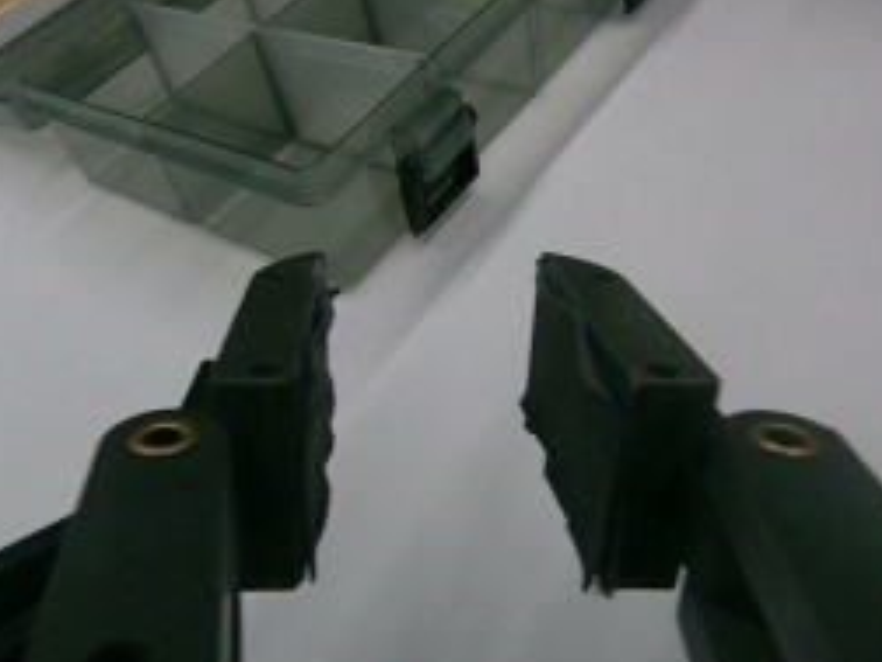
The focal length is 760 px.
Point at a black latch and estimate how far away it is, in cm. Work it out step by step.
Pixel: (435, 148)
Endpoints: (431, 100), (441, 216)
Span in the image = sqrt((441 - 431)^2 + (216 - 100)^2) = 116 px
Real span ≈ 3.1 cm
Distance from the camera = focal length * real span / span in the image = 760 * 3.1 / 116 = 20.3 cm
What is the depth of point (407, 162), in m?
0.19
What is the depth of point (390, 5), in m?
0.25
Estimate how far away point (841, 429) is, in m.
0.15
